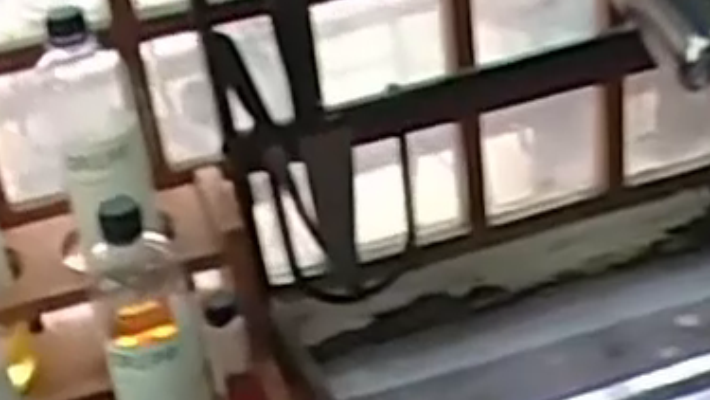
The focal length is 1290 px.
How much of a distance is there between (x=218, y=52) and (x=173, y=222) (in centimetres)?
14.5

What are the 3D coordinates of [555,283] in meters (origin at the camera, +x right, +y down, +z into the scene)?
(0.190, 0.079, 1.226)

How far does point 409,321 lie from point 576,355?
0.504ft

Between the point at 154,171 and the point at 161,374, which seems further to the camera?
the point at 154,171

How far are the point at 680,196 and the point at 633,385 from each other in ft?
0.764

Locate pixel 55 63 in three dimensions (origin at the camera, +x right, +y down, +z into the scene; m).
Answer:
(-0.228, -0.104, 0.976)

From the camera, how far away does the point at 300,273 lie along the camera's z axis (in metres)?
1.144

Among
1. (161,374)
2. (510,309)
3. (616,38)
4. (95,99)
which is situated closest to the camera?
(161,374)

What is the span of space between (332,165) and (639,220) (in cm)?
32.7

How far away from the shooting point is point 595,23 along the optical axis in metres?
1.301

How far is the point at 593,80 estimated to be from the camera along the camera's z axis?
113.1 centimetres

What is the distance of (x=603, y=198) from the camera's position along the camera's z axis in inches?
48.16

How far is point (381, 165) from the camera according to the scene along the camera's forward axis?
73.87 inches

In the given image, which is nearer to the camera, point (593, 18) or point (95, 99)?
point (95, 99)

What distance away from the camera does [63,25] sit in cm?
93.5

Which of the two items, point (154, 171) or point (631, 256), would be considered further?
point (631, 256)

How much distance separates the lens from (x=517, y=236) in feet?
3.940

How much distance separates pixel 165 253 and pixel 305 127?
0.681ft

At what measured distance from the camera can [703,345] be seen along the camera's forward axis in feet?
3.678

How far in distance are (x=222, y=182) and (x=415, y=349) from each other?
0.247 meters

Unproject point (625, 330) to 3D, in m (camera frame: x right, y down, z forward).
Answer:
(0.241, 0.116, 1.156)

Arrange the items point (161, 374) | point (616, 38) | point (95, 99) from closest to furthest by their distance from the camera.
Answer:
point (161, 374), point (95, 99), point (616, 38)

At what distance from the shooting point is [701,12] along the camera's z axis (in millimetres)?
1050
